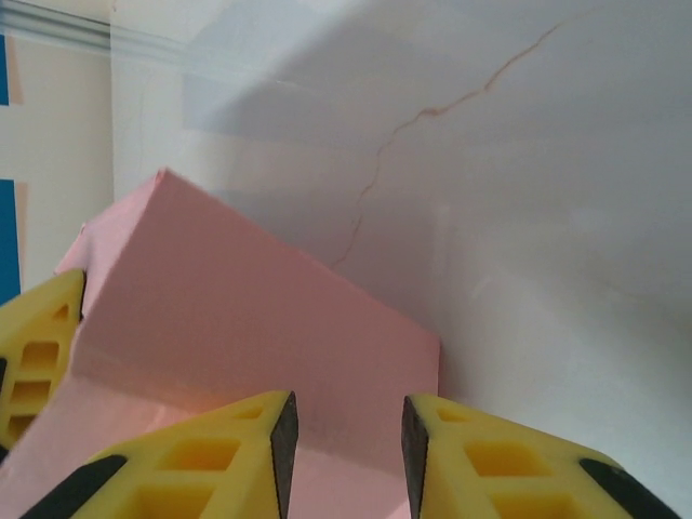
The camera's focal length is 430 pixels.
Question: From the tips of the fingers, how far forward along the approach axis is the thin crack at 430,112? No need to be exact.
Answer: Around 8cm

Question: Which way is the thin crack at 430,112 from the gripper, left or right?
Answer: Right

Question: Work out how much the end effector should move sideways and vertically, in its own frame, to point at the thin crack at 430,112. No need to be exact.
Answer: 3cm to the right, then 5cm up

